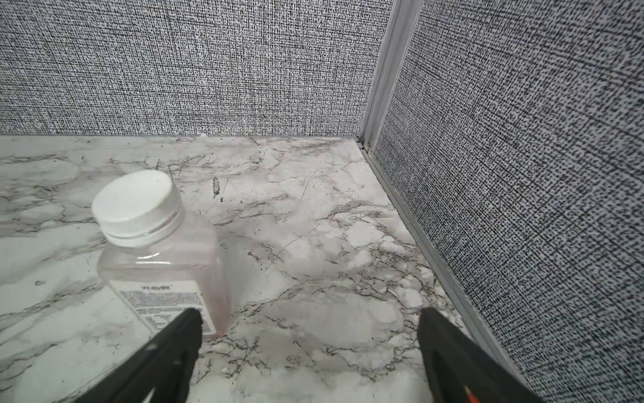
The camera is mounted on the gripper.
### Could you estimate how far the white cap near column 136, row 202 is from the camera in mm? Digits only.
122

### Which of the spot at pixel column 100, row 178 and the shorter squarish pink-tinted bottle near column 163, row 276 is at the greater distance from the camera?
spot at pixel column 100, row 178

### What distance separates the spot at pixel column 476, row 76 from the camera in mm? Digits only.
291

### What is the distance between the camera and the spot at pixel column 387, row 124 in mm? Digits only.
487

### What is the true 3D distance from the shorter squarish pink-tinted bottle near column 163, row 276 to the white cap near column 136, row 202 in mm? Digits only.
45

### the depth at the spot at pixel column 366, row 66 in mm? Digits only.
454

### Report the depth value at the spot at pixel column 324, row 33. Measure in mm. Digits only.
404

